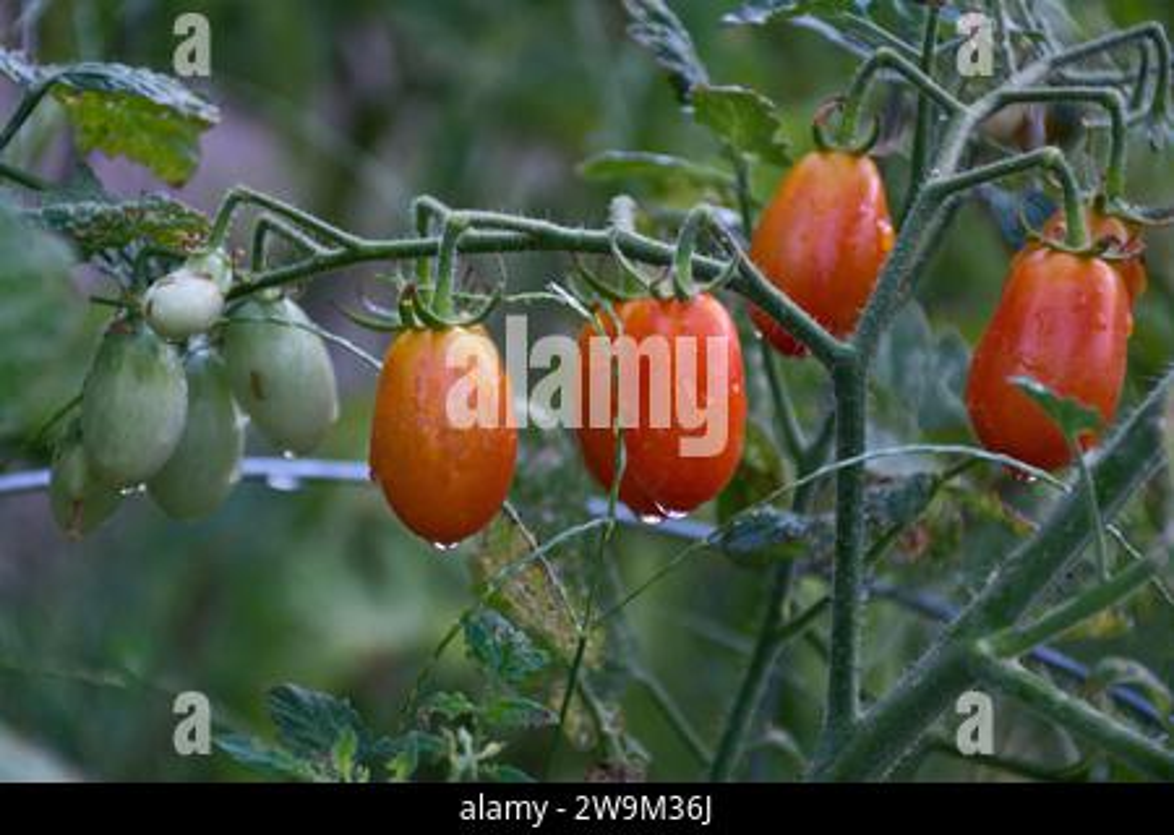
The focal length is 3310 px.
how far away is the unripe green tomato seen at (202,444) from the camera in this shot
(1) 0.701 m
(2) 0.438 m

1

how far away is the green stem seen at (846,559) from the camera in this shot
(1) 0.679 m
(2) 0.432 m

1

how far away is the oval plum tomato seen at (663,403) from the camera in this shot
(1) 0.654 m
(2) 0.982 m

1

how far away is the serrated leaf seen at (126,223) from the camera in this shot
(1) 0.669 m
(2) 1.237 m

1

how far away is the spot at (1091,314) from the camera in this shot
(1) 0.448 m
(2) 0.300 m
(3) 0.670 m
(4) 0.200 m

3

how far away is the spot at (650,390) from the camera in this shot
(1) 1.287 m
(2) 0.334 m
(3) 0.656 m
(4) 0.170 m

3

